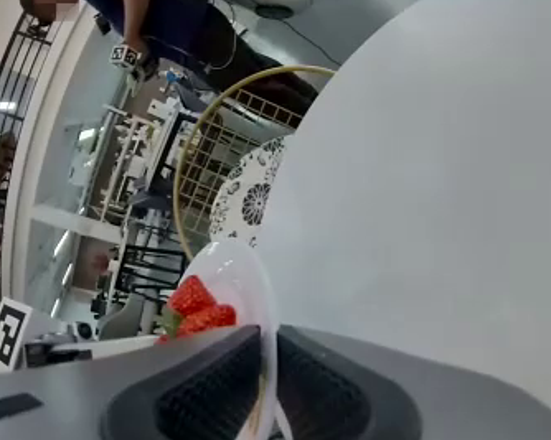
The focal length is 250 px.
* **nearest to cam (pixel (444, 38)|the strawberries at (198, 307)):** the strawberries at (198, 307)
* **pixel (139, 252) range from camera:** 2.5 metres
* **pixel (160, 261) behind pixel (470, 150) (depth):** 2.5 metres
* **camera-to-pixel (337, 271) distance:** 0.2 metres
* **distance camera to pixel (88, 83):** 3.3 metres
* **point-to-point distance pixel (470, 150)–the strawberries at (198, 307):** 0.2 metres
